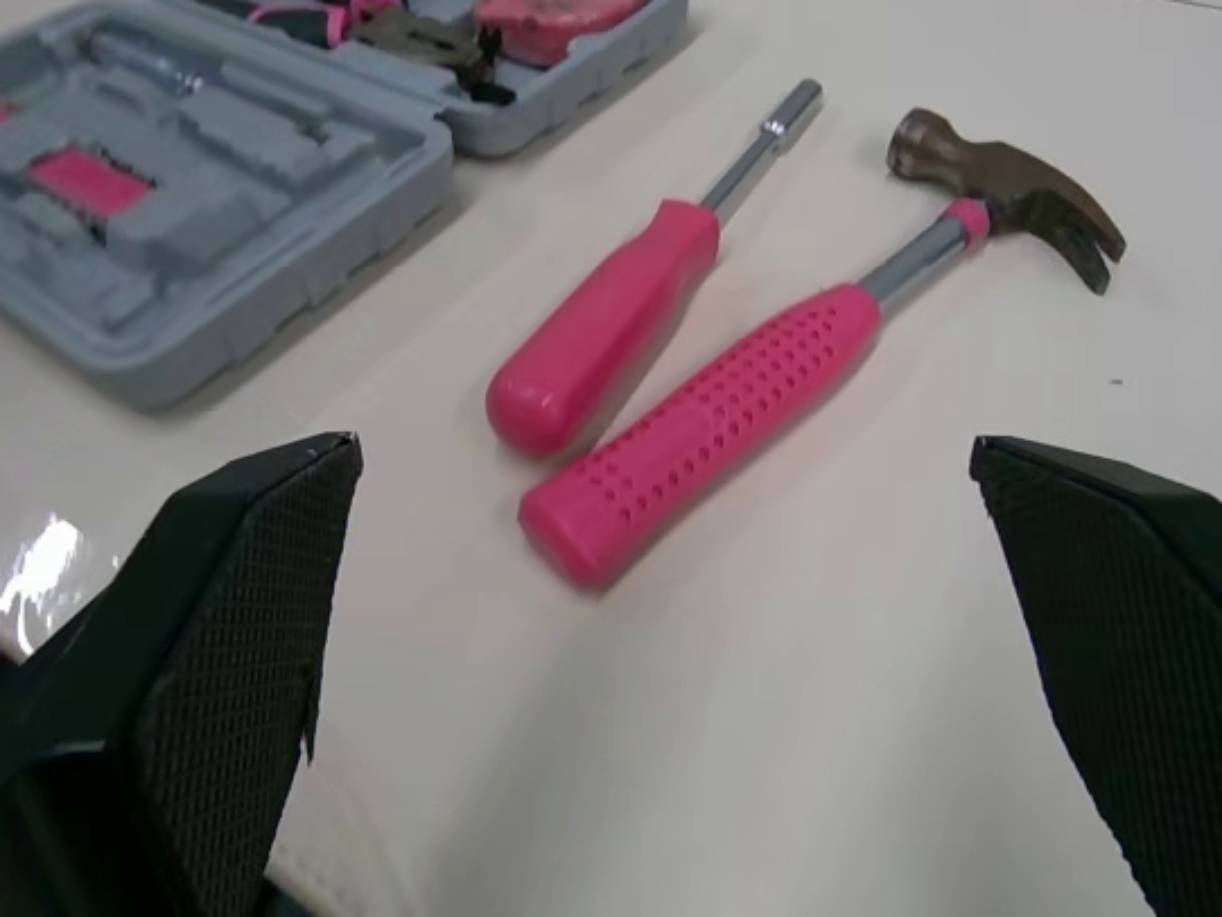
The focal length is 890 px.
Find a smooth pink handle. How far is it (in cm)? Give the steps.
Pixel: (579, 362)
Opposite edges: (571, 292), (642, 359)
Size in pixels = sqrt((642 - 571)^2 + (359 - 292)^2) = 98 px
True size: about 2.3 cm
Distance from the camera = focal length * true size / size in pixels = 890 * 2.3 / 98 = 20.9 cm
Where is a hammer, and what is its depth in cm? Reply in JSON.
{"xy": [604, 509], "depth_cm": 17.8}
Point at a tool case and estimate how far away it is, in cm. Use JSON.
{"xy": [156, 172], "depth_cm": 27.5}
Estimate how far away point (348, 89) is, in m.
0.284
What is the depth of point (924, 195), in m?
0.252
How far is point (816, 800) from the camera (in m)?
0.148
